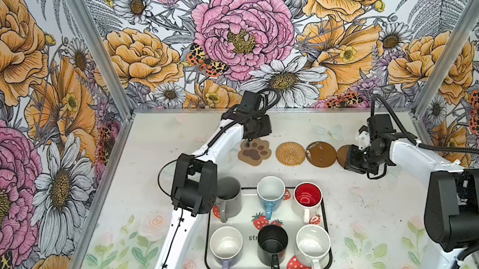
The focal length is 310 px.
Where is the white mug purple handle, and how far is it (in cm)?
(226, 243), 87.5 cm
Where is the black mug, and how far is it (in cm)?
(273, 240), 87.8 cm
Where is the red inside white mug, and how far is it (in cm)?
(308, 195), 95.7 cm
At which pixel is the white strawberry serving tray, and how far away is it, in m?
(288, 214), 0.952 m
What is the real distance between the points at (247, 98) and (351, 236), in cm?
51.3
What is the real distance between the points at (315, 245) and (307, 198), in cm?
14.5
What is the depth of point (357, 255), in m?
0.88
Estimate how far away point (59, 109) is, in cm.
86.1
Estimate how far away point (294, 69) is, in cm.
114.3
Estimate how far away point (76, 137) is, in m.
0.94
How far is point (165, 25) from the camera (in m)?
1.00
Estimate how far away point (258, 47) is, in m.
1.07
